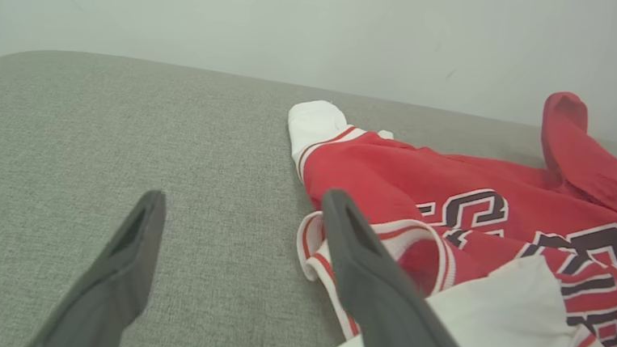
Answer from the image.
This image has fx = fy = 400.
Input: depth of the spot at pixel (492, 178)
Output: The depth is 28.5 cm.
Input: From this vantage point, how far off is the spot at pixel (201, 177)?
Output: Around 25.0 cm.
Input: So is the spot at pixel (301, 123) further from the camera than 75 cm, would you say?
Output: nope
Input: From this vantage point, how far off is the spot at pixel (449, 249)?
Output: 18.8 cm or so.
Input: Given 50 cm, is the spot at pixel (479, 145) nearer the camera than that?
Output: yep
